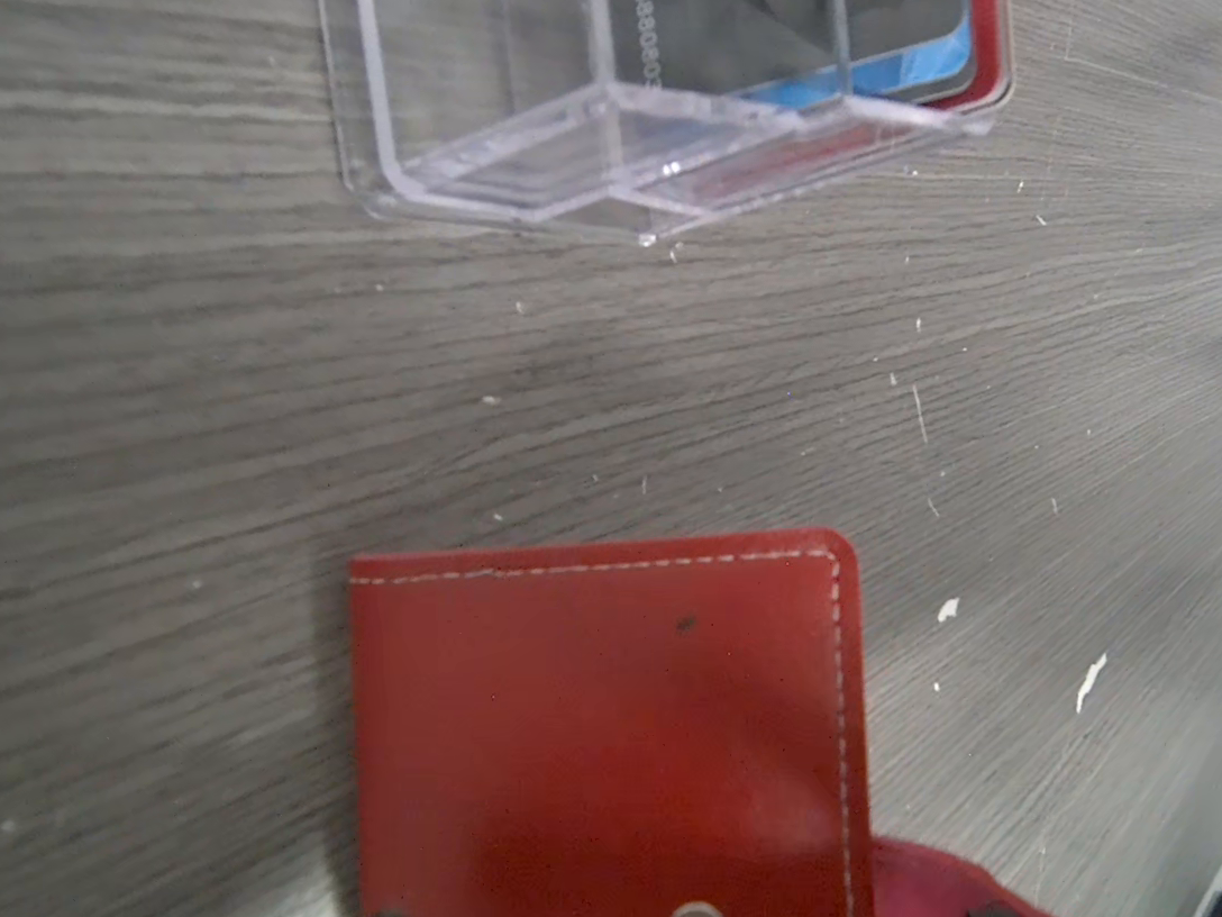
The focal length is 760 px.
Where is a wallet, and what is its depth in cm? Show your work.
Pixel: (612, 700)
Opposite edges: (364, 904), (870, 879)
Span in the image = sqrt((870 - 364)^2 + (904 - 879)^2) = 507 px
Physical span: about 7.3 cm
Distance from the camera = focal length * physical span / span in the image = 760 * 7.3 / 507 = 10.9 cm
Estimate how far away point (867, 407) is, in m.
0.207
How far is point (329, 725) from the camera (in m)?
0.116
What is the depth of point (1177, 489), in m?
0.390
